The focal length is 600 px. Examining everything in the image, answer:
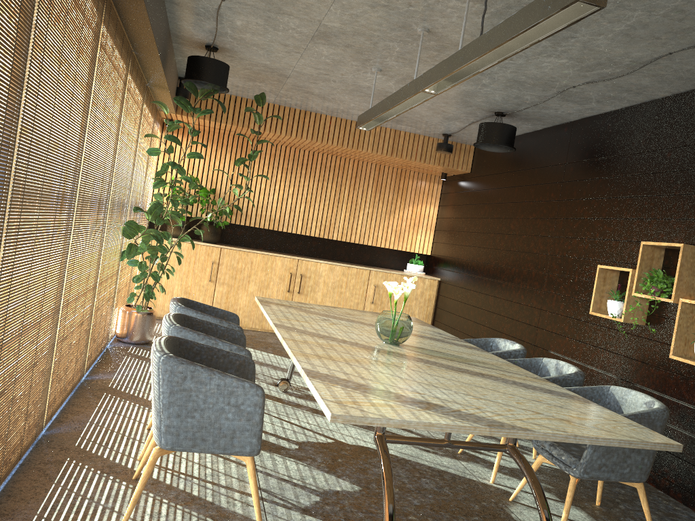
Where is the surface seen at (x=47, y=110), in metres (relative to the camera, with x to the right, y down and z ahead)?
(-1.54, -0.77, 3.10)

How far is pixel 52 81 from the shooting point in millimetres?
3114

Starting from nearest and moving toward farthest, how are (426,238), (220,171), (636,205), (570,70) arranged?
(570,70), (636,205), (220,171), (426,238)

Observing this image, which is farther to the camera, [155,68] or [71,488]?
[155,68]

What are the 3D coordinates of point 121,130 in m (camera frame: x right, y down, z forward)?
(-2.10, -1.21, 5.60)

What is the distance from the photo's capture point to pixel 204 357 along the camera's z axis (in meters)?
3.73

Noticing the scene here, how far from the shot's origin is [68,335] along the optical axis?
179 inches

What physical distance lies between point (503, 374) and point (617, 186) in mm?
3067

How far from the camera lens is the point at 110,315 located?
6.83 metres

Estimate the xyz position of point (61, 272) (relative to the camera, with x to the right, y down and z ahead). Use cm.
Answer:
(-190, 8, 399)

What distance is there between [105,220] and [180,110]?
365 cm

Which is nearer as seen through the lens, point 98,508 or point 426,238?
point 98,508

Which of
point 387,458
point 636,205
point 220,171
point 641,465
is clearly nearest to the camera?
point 387,458

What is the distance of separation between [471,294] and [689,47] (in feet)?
16.7

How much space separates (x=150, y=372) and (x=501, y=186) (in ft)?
17.6

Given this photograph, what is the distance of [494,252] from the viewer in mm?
8553

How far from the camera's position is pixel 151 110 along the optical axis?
25.3 feet

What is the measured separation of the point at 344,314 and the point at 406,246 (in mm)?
4968

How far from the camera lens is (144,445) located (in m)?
4.03

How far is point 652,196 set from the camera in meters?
5.68

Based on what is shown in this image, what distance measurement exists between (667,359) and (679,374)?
0.61ft

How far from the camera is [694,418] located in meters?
4.85

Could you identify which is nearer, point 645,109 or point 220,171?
point 645,109
